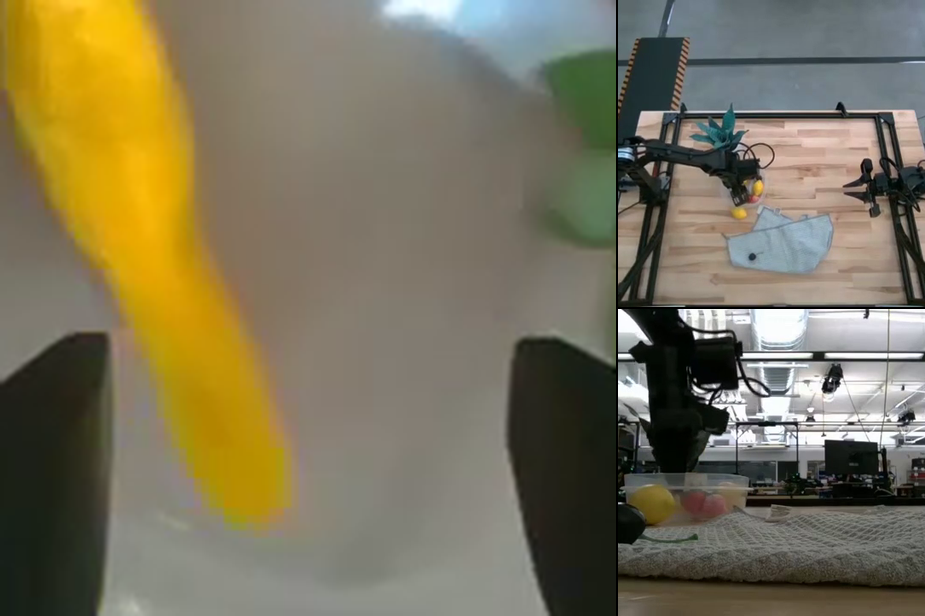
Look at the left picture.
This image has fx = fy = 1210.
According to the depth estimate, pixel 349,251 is 5 in from the camera.
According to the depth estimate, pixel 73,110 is 4 in from the camera.
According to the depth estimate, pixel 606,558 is 4 in from the camera.
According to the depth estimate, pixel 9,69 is 4 in from the camera.
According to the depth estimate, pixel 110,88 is 4 in from the camera.
